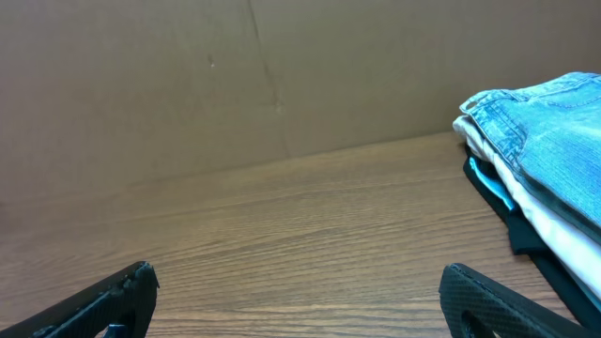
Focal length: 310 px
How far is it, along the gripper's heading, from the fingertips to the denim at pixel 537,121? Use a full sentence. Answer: Moving straight along its axis, the tool tip reaches the level of the denim at pixel 537,121 after 27.5 cm.
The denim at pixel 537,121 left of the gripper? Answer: No
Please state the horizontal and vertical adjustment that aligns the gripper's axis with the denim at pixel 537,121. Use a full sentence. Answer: The sideways and vertical offset from the gripper's axis to the denim at pixel 537,121 is 28.0 cm to the right and 2.6 cm down.
